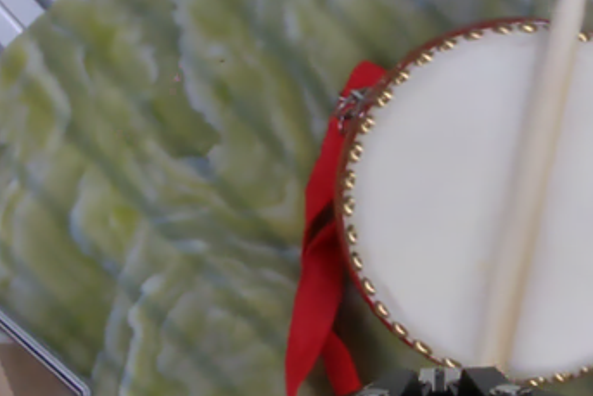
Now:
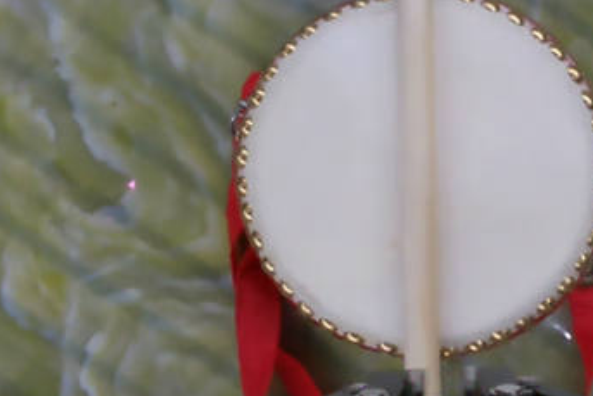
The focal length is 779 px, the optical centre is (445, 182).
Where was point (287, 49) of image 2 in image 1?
[422, 58]
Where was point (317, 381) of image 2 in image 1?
[357, 368]
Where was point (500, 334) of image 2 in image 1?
[562, 376]
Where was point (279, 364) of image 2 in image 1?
[327, 346]
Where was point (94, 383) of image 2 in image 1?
[142, 321]
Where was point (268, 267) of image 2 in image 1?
[356, 262]
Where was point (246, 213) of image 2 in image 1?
[347, 206]
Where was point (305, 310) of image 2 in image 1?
[381, 311]
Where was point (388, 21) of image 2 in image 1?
[529, 53]
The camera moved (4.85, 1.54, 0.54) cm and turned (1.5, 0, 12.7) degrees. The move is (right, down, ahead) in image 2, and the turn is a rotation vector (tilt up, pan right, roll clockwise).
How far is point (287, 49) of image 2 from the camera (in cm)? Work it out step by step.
Same point in image 1: (422, 58)
Lens distortion: small
Without the rotation = (422, 58) rotated by (-1.5, 0, -12.7) degrees = (398, 87)
Parallax in x = 398 - 287 = 111 px
Pixels from centre = 398 - 445 = -47 px
Depth = (focal length * move right - pixels from centre * move ahead) / parallax = (779 * 4.85 - (-47) * 0.54) / 111 = (3778.15 - (-25.38)) / 111 = 3803.53 / 111 = 34.3 cm
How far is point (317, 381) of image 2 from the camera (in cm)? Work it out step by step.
Same point in image 1: (357, 368)
Lens distortion: small
Without the rotation = (357, 368) rotated by (-1.5, 0, -12.7) degrees = (402, 404)
Parallax in x = 402 - 317 = 85 px
Pixels from centre = 402 - 445 = -43 px
Depth = (focal length * move right - pixels from centre * move ahead) / parallax = (779 * 4.85 - (-43) * 0.54) / 85 = (3778.15 - (-23.22)) / 85 = 3801.37 / 85 = 44.7 cm
